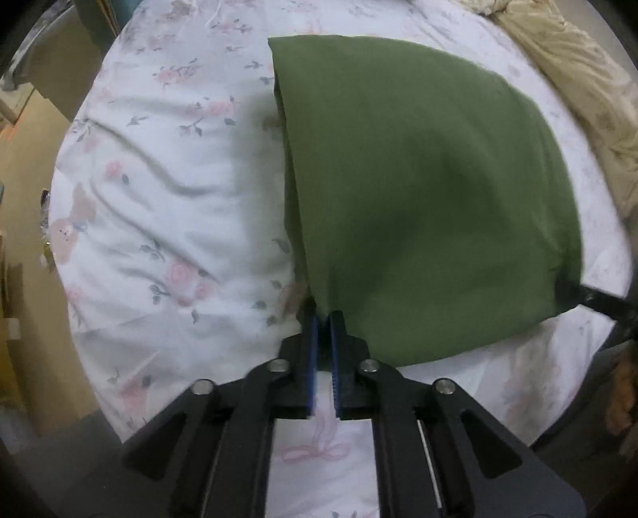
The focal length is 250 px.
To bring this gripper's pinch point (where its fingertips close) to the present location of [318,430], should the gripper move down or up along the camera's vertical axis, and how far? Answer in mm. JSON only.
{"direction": "down", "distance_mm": 68}

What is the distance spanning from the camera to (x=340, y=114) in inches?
4.48

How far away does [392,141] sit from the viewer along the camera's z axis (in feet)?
0.377

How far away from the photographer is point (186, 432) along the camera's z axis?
4.6 centimetres

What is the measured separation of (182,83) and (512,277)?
309 millimetres

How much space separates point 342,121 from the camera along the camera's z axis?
0.114 metres

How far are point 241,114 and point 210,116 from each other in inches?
0.94

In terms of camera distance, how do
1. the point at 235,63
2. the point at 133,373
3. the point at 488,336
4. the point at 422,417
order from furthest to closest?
the point at 235,63, the point at 488,336, the point at 133,373, the point at 422,417

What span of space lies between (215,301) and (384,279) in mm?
93

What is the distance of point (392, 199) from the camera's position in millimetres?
118

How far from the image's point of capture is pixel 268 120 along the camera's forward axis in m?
0.157

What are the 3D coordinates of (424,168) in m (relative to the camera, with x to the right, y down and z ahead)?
(0.056, -0.047, 0.118)

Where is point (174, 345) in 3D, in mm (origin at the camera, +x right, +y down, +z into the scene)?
(-81, 50, 113)

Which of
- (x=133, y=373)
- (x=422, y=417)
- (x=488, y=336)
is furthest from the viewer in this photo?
(x=488, y=336)

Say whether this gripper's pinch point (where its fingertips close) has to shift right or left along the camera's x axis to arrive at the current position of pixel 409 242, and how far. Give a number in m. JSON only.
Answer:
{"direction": "right", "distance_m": 0.048}

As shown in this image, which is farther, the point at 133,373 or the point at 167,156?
the point at 167,156

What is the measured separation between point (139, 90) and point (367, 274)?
257 millimetres

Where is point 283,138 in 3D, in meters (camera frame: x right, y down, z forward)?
(-0.025, -0.081, 0.155)

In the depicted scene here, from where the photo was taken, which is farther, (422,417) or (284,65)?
(284,65)

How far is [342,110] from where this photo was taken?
0.373 ft

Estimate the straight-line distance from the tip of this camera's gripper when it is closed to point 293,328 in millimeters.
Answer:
16

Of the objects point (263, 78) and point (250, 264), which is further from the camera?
point (263, 78)

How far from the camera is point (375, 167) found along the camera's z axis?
0.381 ft

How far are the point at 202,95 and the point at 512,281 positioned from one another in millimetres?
278

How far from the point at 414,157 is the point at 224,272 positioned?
0.402 feet

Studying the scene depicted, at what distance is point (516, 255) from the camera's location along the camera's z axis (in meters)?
0.133

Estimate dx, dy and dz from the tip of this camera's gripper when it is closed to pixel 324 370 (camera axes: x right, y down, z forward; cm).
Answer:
(0.3, 2.8, -0.6)
